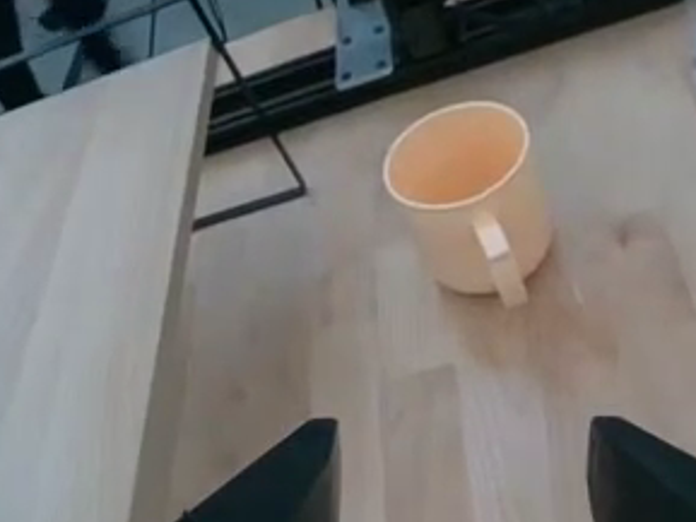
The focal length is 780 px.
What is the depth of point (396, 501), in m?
0.427
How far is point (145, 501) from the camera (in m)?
0.306
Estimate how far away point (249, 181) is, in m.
0.651
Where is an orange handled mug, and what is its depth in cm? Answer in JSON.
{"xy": [468, 171], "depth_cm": 48.6}
